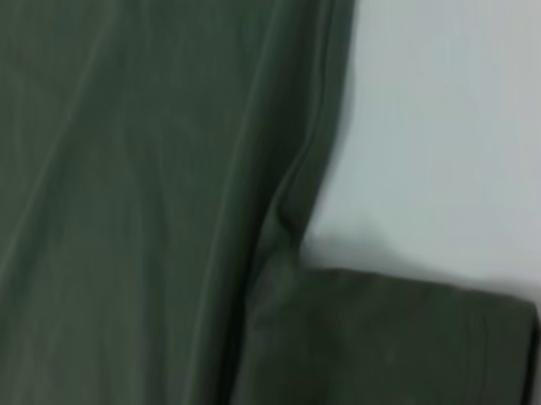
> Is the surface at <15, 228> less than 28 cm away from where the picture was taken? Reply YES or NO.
NO
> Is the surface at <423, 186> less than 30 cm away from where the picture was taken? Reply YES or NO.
YES
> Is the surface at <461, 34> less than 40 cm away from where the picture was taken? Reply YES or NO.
YES
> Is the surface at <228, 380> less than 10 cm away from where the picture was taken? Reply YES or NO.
NO
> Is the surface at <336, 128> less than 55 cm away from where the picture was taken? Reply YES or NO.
YES
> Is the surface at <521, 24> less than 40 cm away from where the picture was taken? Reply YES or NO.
YES
